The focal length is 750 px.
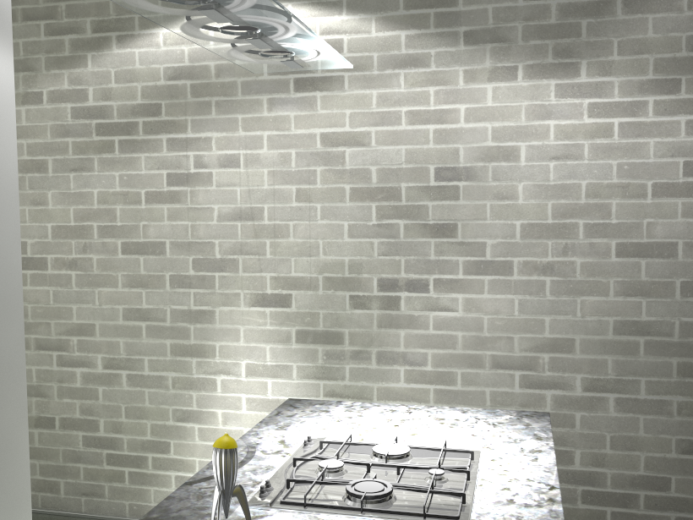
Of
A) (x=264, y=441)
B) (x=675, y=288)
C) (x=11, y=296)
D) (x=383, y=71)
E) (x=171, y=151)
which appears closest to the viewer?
(x=264, y=441)

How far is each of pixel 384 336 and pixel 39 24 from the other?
242 centimetres

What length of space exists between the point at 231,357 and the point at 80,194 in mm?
1179

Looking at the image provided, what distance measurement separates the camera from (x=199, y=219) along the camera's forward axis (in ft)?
12.4

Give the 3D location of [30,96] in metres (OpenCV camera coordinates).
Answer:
(-1.68, -0.86, 3.96)

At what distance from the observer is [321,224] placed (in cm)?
364

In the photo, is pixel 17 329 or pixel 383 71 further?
pixel 383 71

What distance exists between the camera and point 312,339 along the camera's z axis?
12.1 feet

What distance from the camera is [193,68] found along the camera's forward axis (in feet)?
12.3

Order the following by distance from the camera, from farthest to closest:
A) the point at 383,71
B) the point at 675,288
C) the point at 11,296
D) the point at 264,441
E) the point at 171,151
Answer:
the point at 171,151
the point at 383,71
the point at 675,288
the point at 11,296
the point at 264,441

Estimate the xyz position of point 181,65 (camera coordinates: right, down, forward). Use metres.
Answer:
(-0.83, -0.97, 3.75)

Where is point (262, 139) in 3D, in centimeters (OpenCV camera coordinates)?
(-41, -59, 368)

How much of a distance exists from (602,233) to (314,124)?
1.42m

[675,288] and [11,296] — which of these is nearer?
[11,296]

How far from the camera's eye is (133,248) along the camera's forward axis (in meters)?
3.88

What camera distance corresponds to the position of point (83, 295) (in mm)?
3963

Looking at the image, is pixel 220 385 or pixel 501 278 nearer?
pixel 501 278

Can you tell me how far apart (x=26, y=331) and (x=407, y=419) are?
2558 millimetres

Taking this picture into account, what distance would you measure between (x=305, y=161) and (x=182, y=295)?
3.10ft

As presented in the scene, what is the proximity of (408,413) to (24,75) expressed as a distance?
2.84 metres

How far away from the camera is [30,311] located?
13.3 feet

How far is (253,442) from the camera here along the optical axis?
2158mm

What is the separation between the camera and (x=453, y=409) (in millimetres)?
2508
